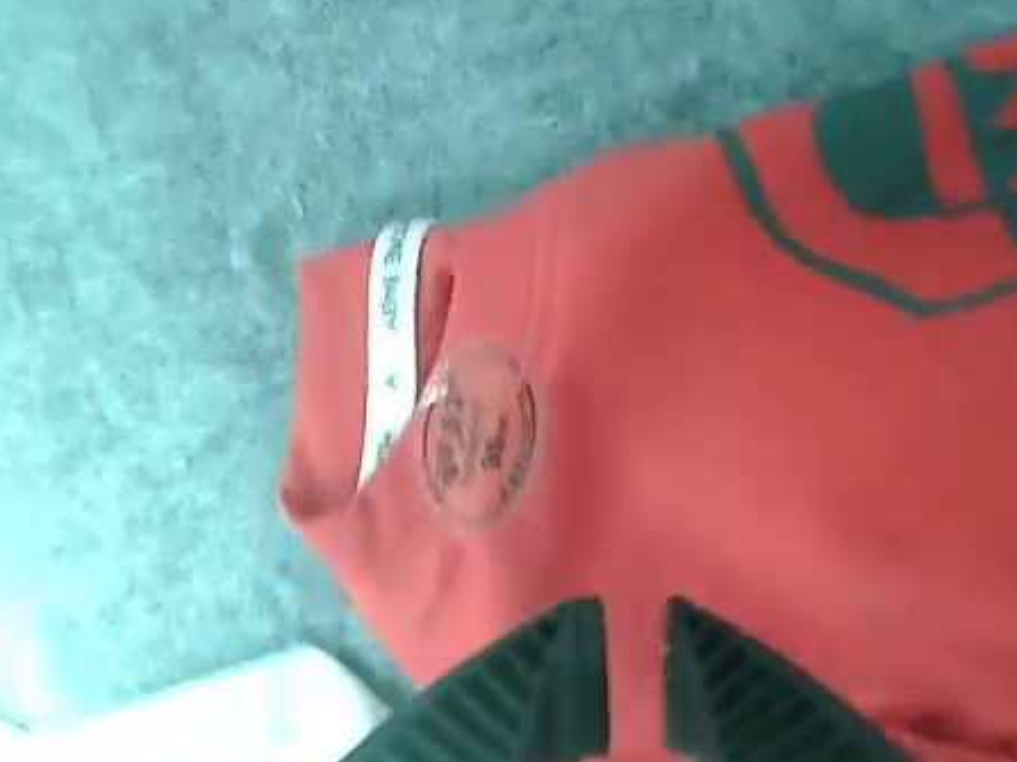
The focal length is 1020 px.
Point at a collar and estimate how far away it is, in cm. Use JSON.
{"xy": [397, 346], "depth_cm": 19.9}
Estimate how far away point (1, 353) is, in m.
0.234
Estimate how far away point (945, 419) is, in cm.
21.2
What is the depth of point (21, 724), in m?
0.250
